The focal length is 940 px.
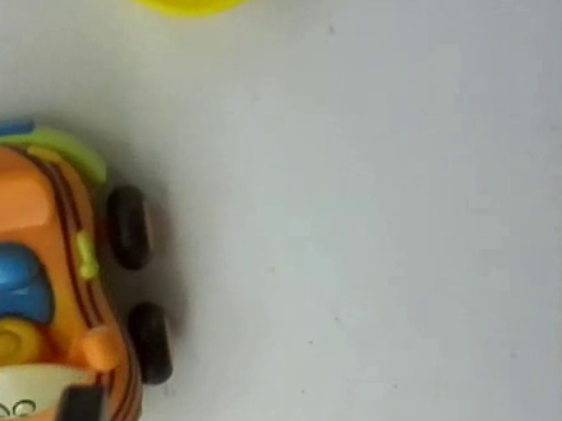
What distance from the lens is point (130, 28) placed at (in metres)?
0.316

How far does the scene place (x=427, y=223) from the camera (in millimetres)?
341

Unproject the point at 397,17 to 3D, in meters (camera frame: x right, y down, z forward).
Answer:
(0.038, -0.064, 0.325)

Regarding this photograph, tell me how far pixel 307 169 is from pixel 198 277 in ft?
0.180

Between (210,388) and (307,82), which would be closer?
(307,82)

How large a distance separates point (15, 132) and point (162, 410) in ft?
0.393

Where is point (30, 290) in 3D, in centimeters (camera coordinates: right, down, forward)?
(-7.7, 2.4, 28.1)

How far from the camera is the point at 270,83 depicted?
325mm

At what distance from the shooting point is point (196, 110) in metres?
0.324

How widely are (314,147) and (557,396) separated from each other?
0.134 meters

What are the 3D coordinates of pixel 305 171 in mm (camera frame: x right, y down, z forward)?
(8, -13, 333)

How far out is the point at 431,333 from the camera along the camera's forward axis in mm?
351

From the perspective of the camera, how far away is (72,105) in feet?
1.048

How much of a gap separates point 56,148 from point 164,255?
6.2 centimetres

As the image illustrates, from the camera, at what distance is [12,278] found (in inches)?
10.70

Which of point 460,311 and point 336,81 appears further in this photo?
point 460,311

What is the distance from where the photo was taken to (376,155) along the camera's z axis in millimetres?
334

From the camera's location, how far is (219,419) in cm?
35.1

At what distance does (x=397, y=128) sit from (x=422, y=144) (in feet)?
0.035
